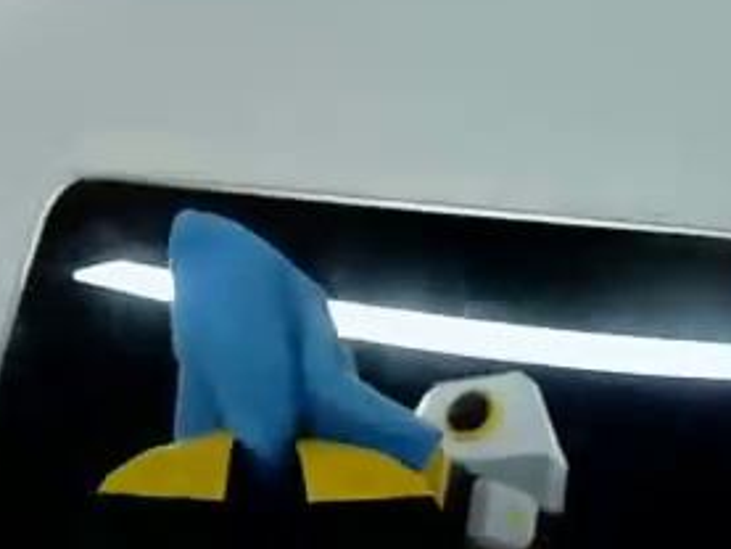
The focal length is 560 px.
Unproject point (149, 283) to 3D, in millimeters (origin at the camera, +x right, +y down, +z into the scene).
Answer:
(-63, 4, 156)

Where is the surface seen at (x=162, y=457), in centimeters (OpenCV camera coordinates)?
(-3.6, 3.5, 9.5)

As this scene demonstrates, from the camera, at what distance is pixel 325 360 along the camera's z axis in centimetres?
12.3

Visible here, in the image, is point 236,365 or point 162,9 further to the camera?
point 162,9

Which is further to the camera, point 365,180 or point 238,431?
point 365,180

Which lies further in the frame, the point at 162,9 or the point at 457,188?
the point at 162,9

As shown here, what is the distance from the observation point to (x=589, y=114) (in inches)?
5.88

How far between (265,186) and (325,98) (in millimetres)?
34

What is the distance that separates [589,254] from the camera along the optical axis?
135 millimetres

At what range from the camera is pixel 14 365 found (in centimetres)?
15.9

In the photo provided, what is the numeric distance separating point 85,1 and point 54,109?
59 mm

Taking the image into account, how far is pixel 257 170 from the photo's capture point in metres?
0.165

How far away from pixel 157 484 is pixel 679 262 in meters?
0.129

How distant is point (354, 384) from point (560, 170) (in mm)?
81

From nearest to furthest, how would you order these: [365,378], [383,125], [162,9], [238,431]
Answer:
[238,431] → [365,378] → [383,125] → [162,9]

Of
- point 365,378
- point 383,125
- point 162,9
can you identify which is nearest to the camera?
point 365,378

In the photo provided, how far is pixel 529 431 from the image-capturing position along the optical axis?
0.402ft

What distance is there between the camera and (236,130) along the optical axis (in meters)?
0.170

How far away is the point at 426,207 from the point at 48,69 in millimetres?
172

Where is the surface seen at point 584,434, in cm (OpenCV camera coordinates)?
(5.4, 3.9, 12.5)

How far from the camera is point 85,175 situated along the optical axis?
0.561 feet

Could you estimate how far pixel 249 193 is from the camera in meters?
0.157

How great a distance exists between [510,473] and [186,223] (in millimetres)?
99
